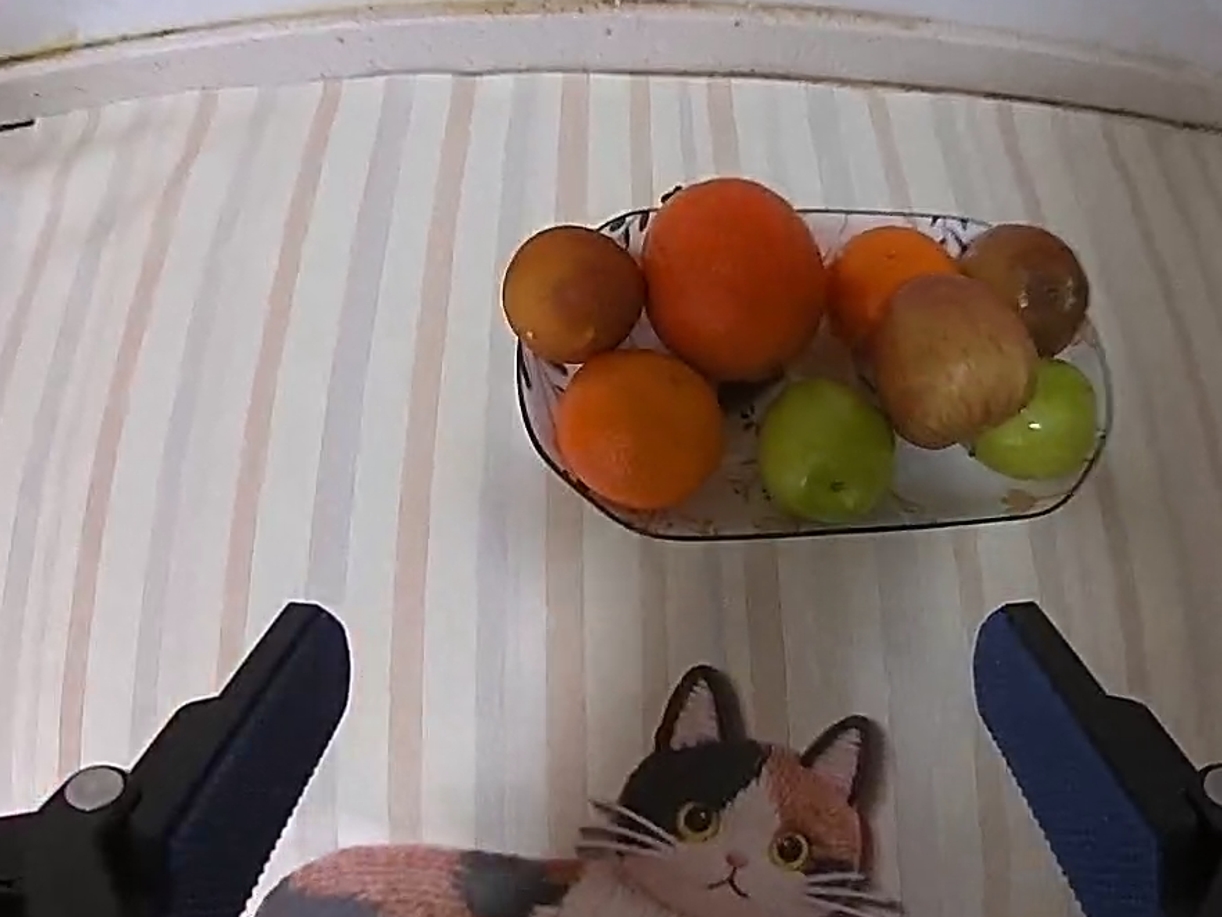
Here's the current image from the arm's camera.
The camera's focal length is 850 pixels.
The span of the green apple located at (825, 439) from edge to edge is 5.4 cm.
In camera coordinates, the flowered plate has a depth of 35.7 cm.
